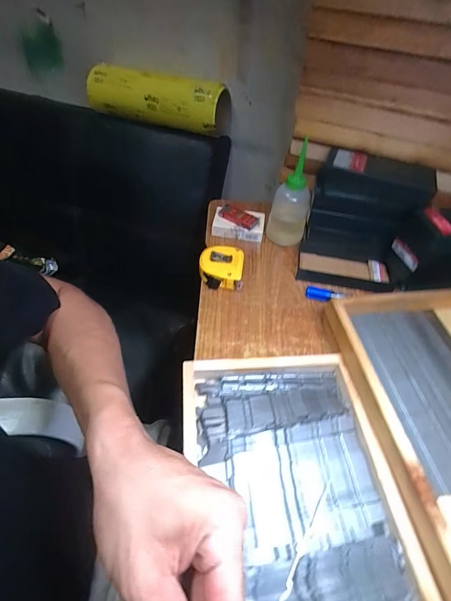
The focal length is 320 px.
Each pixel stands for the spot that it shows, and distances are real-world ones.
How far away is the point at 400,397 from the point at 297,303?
0.610ft

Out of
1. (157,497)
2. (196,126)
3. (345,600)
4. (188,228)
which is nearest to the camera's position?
(157,497)

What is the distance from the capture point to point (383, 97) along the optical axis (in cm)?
42.9

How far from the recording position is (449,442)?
0.320 m

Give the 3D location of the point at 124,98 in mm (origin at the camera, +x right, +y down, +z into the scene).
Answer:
(-224, -448, 703)

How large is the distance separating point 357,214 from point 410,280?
0.137m

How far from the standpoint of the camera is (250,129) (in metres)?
0.853

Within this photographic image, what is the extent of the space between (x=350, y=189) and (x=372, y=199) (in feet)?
0.119

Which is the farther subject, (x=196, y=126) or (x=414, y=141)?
(x=196, y=126)

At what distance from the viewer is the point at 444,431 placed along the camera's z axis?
327mm

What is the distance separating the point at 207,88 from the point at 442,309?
571mm

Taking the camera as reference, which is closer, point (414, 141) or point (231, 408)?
point (231, 408)

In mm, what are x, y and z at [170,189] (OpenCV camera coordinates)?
(-151, -306, 875)

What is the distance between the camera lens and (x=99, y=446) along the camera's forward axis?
206mm

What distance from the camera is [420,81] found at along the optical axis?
0.398m

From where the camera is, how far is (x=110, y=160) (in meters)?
0.898

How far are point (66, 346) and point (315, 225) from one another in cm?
39.1

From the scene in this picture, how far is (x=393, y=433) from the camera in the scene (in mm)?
296

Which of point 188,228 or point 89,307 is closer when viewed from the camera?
point 89,307

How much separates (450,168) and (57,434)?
0.685 metres

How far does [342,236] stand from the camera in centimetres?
51.2

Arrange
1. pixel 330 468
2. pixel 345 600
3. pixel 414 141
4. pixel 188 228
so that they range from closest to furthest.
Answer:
pixel 345 600, pixel 330 468, pixel 414 141, pixel 188 228

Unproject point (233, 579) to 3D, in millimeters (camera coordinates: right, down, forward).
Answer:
(4, 144, 164)
